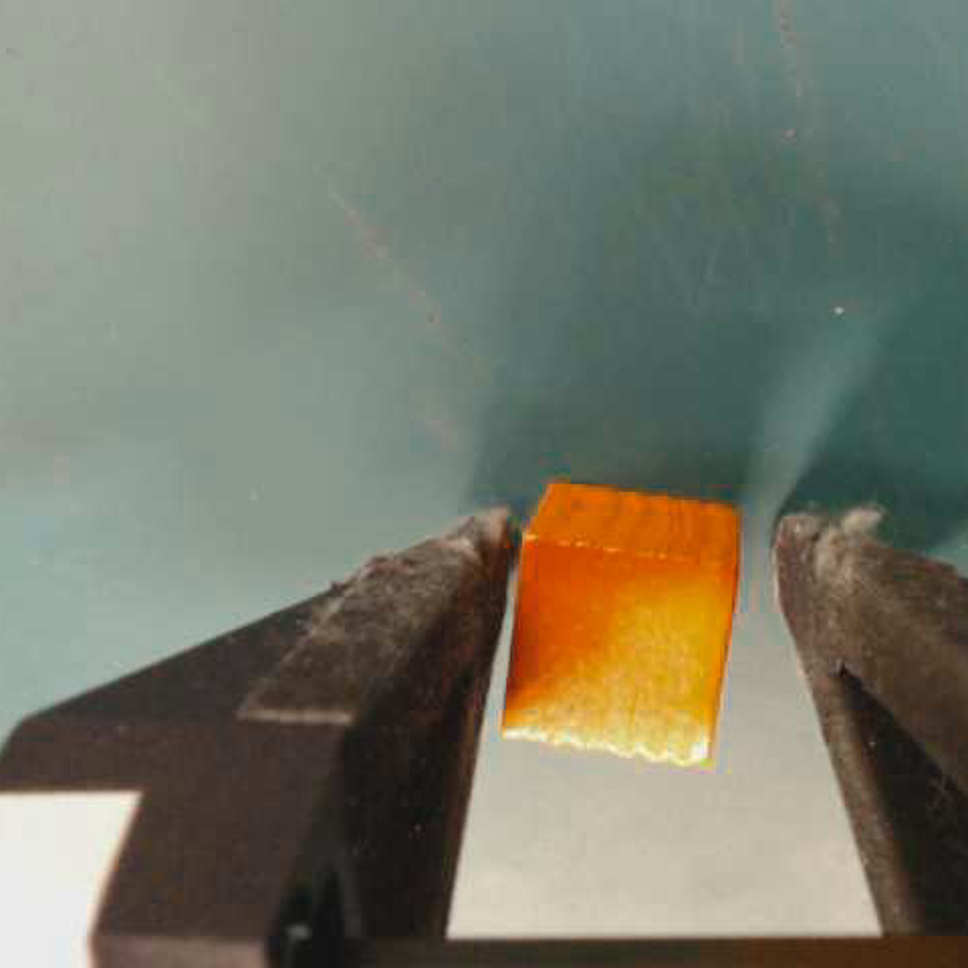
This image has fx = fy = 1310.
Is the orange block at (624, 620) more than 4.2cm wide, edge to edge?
No.
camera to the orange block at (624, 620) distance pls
Approximately 147mm.
